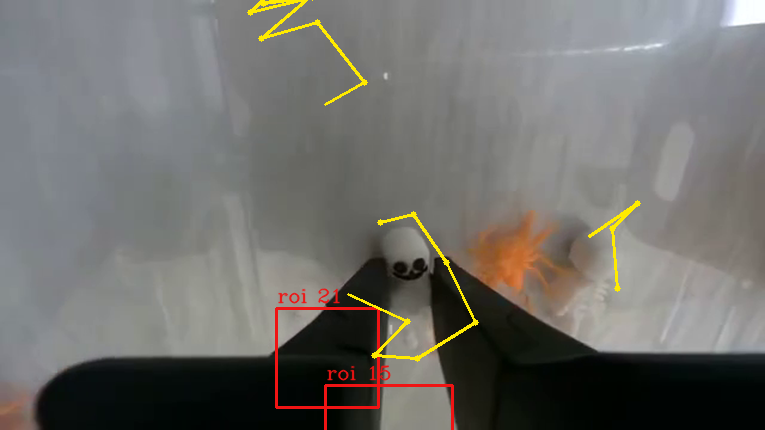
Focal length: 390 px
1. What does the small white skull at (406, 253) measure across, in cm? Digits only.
1.1
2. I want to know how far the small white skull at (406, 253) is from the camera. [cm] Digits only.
10.0
